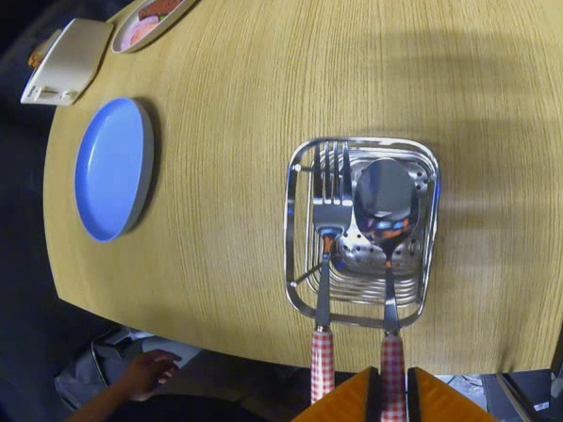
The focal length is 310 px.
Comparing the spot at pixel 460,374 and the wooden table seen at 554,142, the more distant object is the spot at pixel 460,374.
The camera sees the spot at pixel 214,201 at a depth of 30.5 centimetres.
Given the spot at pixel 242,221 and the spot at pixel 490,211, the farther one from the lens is the spot at pixel 242,221.
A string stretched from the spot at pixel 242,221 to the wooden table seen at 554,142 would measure 28.0 centimetres.
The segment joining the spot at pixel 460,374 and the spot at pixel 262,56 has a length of 39.8 centimetres.
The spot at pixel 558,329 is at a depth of 16.3 centimetres.
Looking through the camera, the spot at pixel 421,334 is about 22.2 centimetres away.
